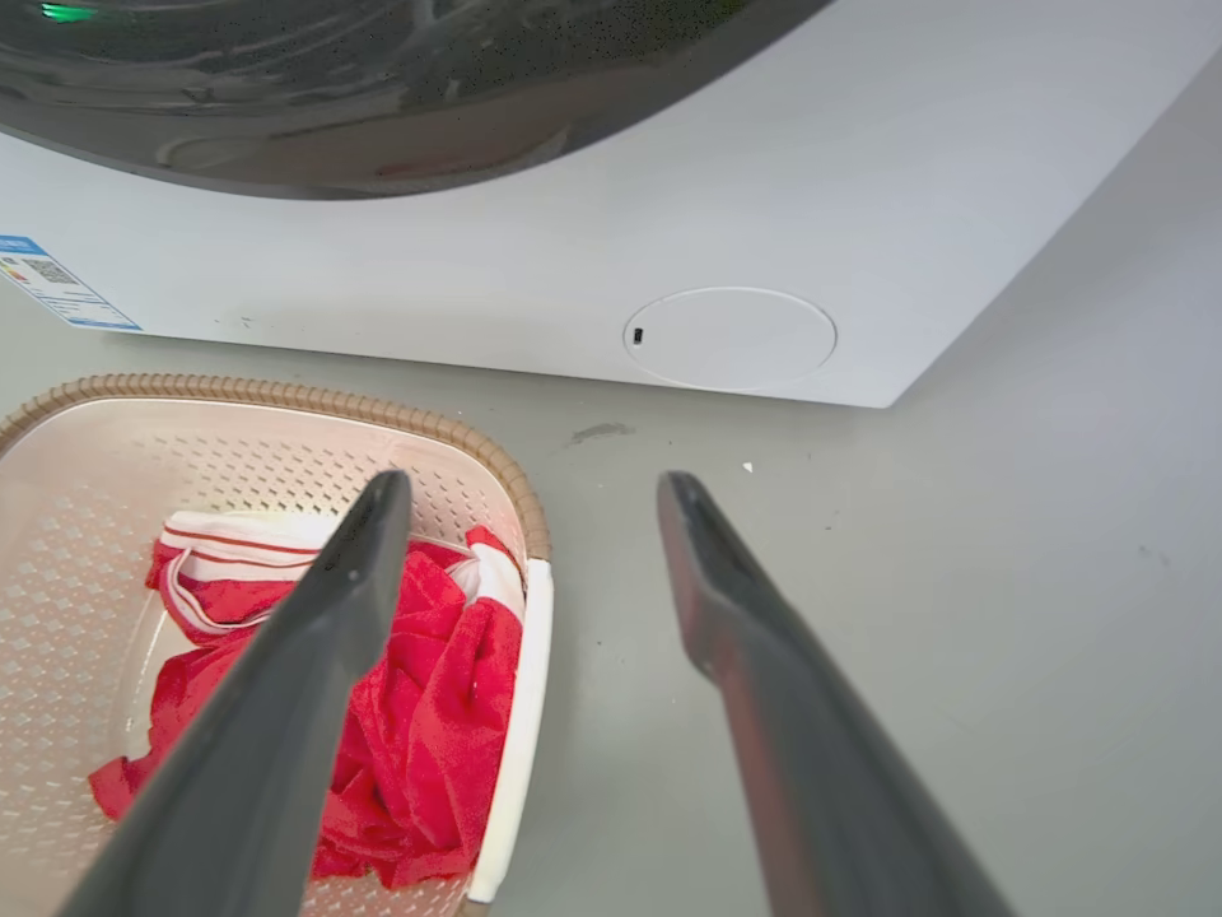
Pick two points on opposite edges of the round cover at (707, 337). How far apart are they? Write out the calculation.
Actual span ≈ 12.2 cm
Opposite edges: (624, 332), (833, 346)
Span in pixels = sqrt((833 - 624)^2 + (346 - 332)^2) = 209 px
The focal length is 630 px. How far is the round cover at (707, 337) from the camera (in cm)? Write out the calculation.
Depth = focal length * actual span / span in pixels = 630 * 12.2 / 209 = 36.8 cm
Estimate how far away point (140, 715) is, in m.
0.39
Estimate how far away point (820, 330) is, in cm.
34.9
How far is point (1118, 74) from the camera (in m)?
0.20
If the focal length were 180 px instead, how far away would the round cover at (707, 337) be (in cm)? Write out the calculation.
Depth = focal length * actual span / span in pixels = 180 * 12.2 / 209 = 10.5 cm
